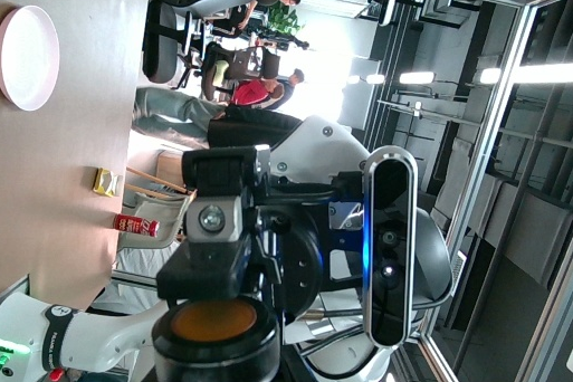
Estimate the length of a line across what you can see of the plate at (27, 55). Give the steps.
Physical size ≈ 18.0 cm
Opposite edges: (26, 6), (26, 110)
Size in the image = 110 - 6 = 104 px
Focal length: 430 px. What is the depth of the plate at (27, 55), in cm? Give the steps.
Depth = focal length · physical size / size in the image = 430 · 18.0 / 104 = 74.4 cm
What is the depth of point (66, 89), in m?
0.962
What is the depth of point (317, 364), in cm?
56.7
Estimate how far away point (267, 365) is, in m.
0.113
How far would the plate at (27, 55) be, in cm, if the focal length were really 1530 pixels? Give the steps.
Depth = focal length · physical size / size in the image = 1530 · 18.0 / 104 = 264.8 cm
